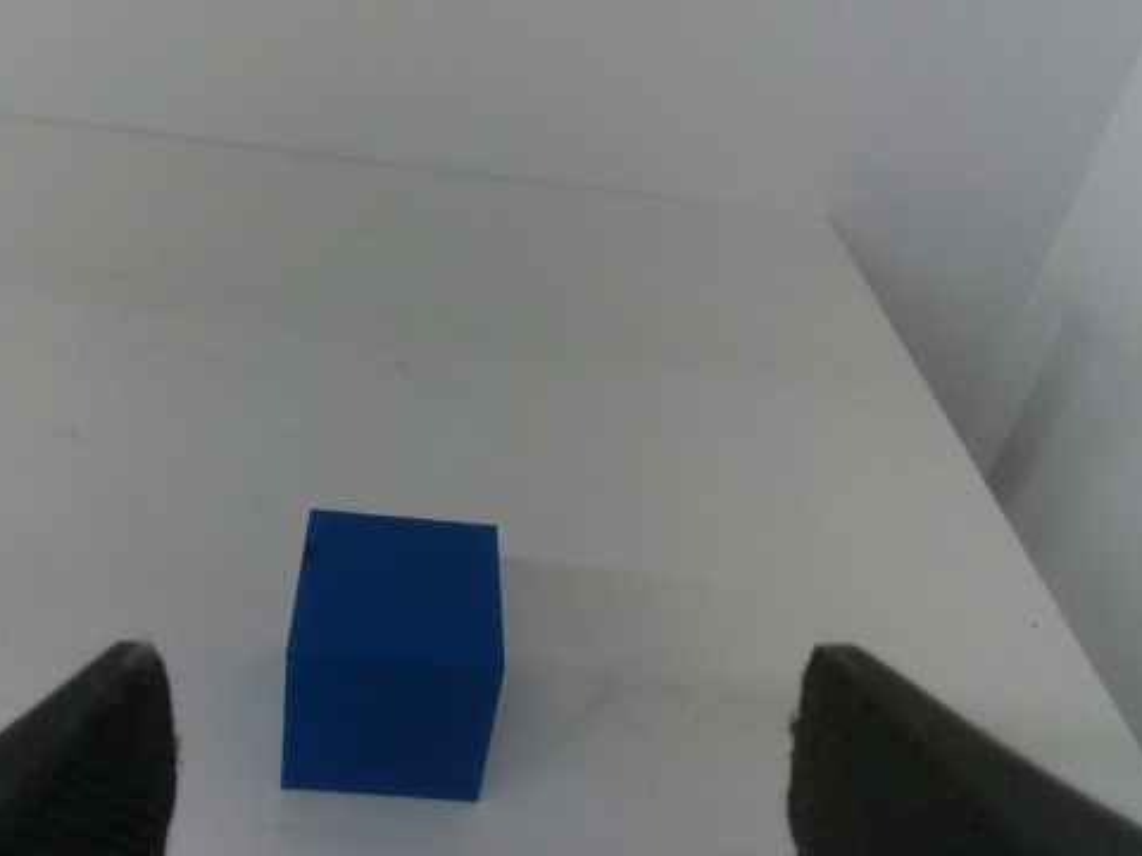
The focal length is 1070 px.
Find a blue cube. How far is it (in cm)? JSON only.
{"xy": [393, 657], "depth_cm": 23.7}
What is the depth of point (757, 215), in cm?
62.0
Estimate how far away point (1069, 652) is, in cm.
34.0
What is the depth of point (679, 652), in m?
0.321
